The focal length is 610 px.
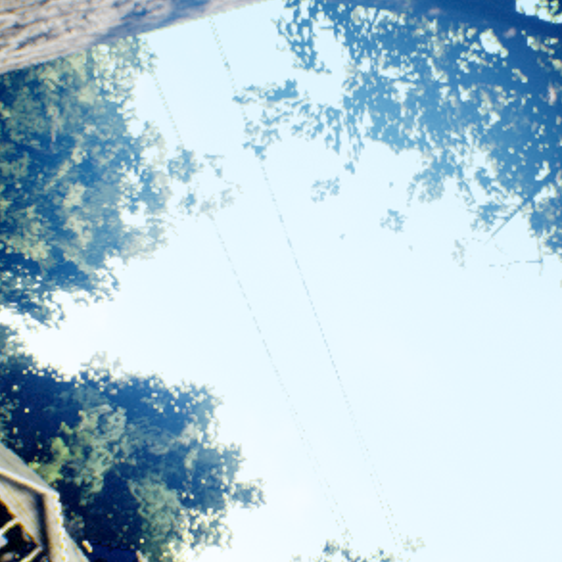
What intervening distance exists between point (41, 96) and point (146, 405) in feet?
174

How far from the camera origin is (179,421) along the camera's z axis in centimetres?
7918

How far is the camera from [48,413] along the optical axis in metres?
73.4

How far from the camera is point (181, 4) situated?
3.89 metres

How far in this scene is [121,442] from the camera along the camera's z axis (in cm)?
7178

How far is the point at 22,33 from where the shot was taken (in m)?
3.33

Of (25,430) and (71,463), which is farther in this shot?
(25,430)

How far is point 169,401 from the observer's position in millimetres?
78637

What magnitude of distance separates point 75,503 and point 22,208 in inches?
1910

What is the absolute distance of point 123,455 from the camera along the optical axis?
70648mm

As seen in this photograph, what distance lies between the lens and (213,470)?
7972 centimetres

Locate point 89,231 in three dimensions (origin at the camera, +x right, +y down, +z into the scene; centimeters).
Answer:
(-823, -217, 2813)

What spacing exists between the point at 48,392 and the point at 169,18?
3047 inches

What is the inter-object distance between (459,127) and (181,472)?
67276mm

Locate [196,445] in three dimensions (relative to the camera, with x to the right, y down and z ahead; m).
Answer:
(-9.96, 20.48, 77.45)

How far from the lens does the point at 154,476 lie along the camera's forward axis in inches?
2609

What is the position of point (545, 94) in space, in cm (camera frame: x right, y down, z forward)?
(433, -302, 957)

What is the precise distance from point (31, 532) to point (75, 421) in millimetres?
32225

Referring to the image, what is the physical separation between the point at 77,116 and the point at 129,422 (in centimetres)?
5256
